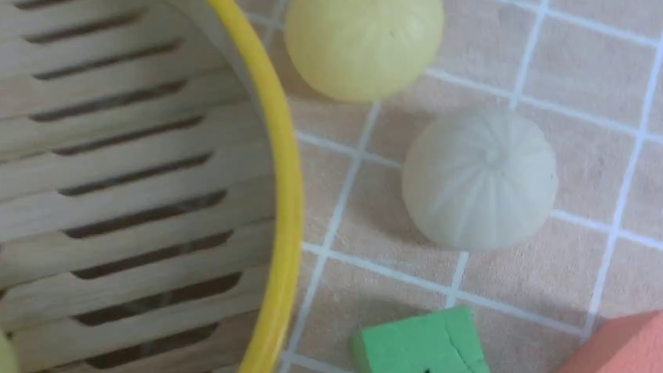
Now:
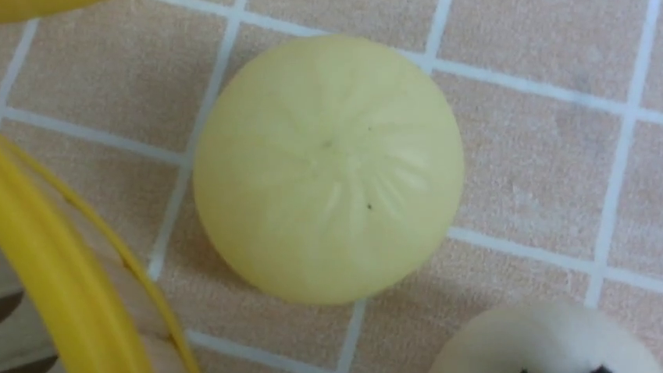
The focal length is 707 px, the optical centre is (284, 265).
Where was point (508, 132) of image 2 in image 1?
[468, 15]
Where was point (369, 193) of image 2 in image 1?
[391, 27]
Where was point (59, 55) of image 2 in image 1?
out of view
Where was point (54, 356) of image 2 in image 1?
[208, 111]
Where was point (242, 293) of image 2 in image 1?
[304, 101]
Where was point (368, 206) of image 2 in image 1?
[389, 34]
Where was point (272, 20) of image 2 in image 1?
out of view
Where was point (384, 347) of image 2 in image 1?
[388, 136]
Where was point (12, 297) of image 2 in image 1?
[184, 78]
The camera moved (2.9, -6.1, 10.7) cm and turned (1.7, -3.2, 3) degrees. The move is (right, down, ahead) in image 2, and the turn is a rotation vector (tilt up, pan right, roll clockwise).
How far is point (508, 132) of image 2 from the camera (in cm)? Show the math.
Match in image 1: (468, 15)
Lens distortion: small
Corrected for the turn = (468, 15) rotated by (-1.7, 3.2, -3) degrees = (496, 24)
Shift in y = 24 - 132 = -108 px
Pixels from centre = 24 - 265 = -241 px
Depth = (focal length * move down - pixels from centre * move ahead) / shift = (707 * (-6.1) - (-241) * 10.7) / (-108) = (-4312.7 - (-2578.7)) / (-108) = -1734 / (-108) = 16.1 cm
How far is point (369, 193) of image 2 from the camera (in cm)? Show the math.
Match in image 1: (391, 27)
Lens distortion: small
Corrected for the turn = (391, 27) rotated by (-1.7, 3.2, -3) degrees = (418, 42)
Shift in y = 42 - 193 = -151 px
Pixels from centre = 42 - 265 = -223 px
Depth = (focal length * move down - pixels from centre * move ahead) / shift = (707 * (-6.1) - (-223) * 10.7) / (-151) = (-4312.7 - (-2386.1)) / (-151) = -1926.6 / (-151) = 12.8 cm
